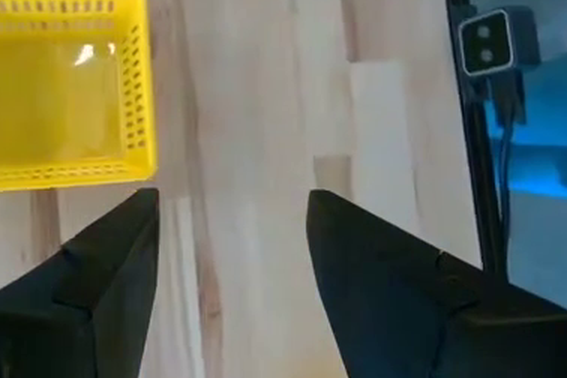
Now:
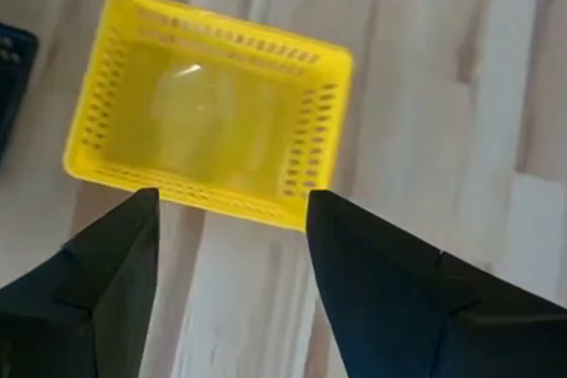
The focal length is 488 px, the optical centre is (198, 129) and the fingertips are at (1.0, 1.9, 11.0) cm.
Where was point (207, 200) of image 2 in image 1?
[54, 178]
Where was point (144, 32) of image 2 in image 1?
out of view
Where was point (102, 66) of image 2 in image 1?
out of view
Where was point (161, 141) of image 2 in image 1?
out of view
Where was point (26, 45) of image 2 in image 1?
out of view
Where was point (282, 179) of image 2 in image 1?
[124, 134]
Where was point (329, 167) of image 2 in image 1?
[150, 109]
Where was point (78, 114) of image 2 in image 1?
out of view
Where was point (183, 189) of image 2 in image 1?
[26, 175]
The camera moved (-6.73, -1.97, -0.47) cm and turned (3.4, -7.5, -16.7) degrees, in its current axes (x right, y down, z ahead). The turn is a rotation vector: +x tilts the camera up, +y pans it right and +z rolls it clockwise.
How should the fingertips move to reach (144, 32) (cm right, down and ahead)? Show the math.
Same point in image 1: out of view, so can't triangulate
Depth ≈ 32.6 cm
Right of the camera = (x - centre x) · depth / focal length = (144 - 198) · 32.6 / 488 = -3.6 cm
Down from the camera = (y - centre y) · depth / focal length = (32 - 129) · 32.6 / 488 = -6.5 cm
Offset = (right, down, depth) - fingertips = (-3.6, -6.5, 32.6) - (1.0, 1.9, 11.0) = (-4.6, -8.4, 21.6) cm
Between the fingers? no
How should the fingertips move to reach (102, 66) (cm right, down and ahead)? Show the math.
Same point in image 1: out of view, so can't triangulate
Depth ≈ 29.3 cm
Right of the camera = (x - centre x) · depth / focal length = (102 - 198) · 29.3 / 488 = -5.8 cm
Down from the camera = (y - centre y) · depth / focal length = (66 - 129) · 29.3 / 488 = -3.8 cm
Offset = (right, down, depth) - fingertips = (-5.8, -3.8, 29.3) - (1.0, 1.9, 11.0) = (-6.8, -5.7, 18.3) cm
Between the fingers? no
